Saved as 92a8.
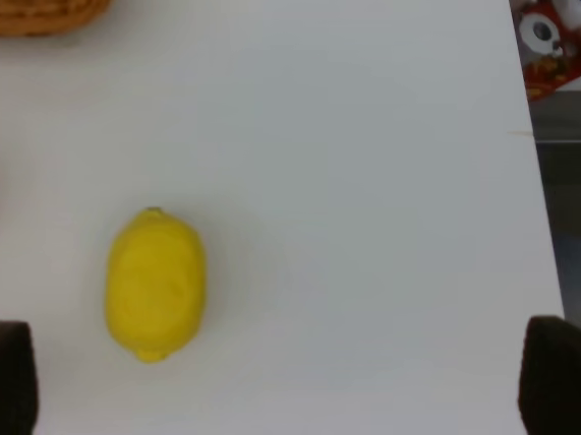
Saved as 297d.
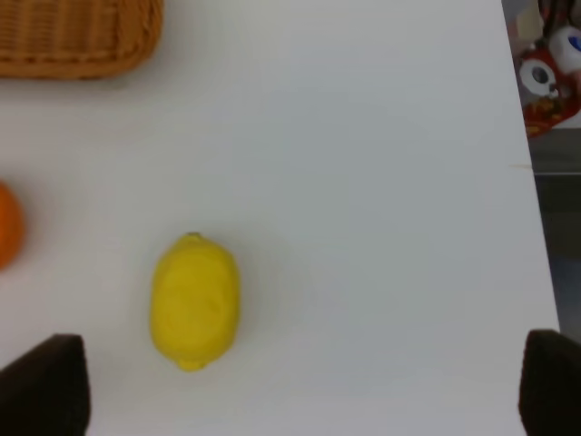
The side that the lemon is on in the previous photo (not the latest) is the left.
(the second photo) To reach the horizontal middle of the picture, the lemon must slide right.
